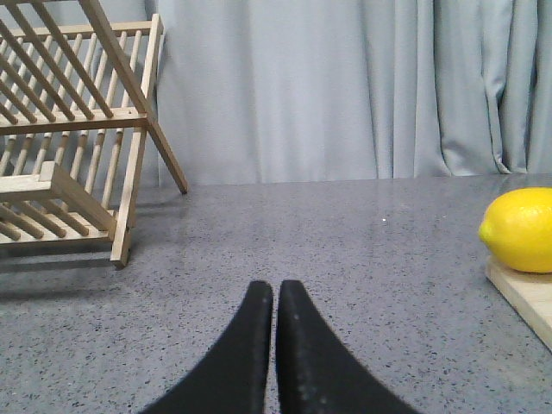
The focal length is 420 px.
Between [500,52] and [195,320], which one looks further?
[500,52]

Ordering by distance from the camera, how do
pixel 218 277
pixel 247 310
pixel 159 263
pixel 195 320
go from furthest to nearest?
pixel 159 263, pixel 218 277, pixel 195 320, pixel 247 310

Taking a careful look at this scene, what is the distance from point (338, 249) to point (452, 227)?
0.463ft

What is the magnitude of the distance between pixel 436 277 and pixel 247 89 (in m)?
0.443

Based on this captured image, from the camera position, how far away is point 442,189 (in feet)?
2.064

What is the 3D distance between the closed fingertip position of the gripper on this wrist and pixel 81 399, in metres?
0.206

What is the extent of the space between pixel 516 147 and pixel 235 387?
2.349 feet

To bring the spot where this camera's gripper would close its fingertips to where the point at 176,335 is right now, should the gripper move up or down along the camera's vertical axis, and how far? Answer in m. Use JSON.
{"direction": "down", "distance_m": 0.074}

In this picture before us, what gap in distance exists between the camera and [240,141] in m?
0.712

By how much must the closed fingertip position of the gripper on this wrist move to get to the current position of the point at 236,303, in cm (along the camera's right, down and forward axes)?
(-3.2, 6.1, 23.6)

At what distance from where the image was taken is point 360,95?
67.6 centimetres

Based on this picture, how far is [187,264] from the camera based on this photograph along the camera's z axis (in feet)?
1.415

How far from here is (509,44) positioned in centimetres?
62.4

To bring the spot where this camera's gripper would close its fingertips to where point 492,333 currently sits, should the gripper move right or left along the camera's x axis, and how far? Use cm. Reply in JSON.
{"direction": "right", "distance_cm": 14.7}

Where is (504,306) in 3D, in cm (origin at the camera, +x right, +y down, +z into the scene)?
(17.1, 8.8, 32.2)

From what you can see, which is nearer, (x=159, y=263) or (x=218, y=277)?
(x=218, y=277)

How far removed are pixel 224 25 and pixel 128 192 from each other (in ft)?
1.086

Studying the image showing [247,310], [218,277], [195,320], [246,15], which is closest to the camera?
[247,310]

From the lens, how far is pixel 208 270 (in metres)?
0.416

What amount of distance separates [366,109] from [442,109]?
11.8 centimetres

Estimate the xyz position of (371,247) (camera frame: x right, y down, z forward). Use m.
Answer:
(0.098, 0.061, 0.442)

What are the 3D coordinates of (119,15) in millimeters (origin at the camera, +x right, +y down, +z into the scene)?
(-237, -264, 649)

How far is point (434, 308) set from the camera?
1.071ft

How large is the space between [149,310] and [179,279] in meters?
0.053

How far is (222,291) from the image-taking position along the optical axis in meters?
0.373

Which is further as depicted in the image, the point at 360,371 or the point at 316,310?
the point at 316,310

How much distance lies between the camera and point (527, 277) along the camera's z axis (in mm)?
325
